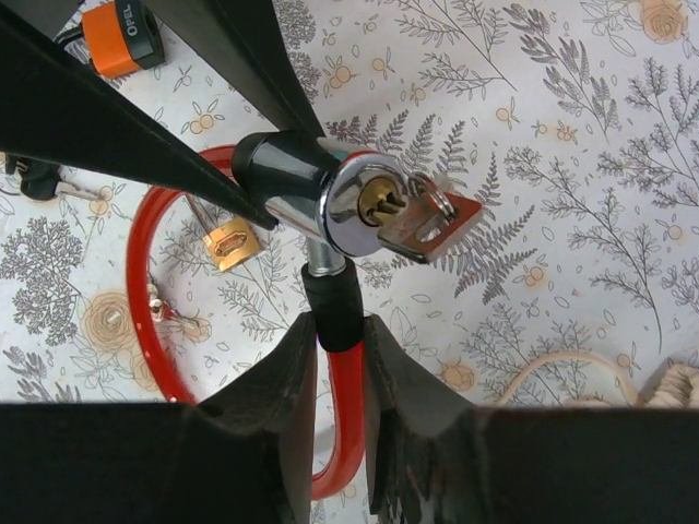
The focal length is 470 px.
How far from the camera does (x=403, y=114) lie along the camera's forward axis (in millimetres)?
312

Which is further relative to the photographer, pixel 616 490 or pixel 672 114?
pixel 672 114

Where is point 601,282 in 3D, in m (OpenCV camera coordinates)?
(0.162, 0.013, 0.305)

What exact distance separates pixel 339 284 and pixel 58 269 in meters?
0.262

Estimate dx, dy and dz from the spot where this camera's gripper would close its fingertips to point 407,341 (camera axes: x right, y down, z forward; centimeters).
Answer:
(4.0, 3.1, 15.6)

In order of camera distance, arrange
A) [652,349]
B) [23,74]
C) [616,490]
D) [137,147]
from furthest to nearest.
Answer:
[652,349]
[137,147]
[23,74]
[616,490]

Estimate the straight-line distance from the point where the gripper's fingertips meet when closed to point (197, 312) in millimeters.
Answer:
186

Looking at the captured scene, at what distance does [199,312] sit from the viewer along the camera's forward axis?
1.009 feet

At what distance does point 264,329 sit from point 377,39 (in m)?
0.205

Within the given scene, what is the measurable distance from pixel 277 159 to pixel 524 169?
0.237 metres

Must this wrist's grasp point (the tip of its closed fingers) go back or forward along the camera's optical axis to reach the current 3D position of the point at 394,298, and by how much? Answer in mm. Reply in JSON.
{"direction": "forward", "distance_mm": 157}

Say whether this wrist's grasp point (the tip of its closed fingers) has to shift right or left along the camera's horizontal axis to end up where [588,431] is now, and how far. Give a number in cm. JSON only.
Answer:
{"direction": "right", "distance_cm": 1.9}

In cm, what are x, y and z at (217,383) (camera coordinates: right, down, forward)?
(-8.6, 7.9, 30.5)

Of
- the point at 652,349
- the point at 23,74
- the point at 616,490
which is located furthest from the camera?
the point at 652,349

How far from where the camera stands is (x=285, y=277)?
30.8 centimetres

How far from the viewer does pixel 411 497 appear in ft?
0.187

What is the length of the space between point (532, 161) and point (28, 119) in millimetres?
294

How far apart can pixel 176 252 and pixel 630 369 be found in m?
0.304

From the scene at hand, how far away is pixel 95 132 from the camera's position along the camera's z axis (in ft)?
0.285

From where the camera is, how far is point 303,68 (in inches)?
12.40

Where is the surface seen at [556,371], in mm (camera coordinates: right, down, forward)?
(132, 70, 302)

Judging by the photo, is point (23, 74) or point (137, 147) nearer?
point (23, 74)

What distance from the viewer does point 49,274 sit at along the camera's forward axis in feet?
1.017

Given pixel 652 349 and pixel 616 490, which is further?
pixel 652 349

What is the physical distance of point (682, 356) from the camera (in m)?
0.302

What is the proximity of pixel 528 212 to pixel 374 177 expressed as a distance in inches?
9.09

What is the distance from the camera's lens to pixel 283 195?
114mm
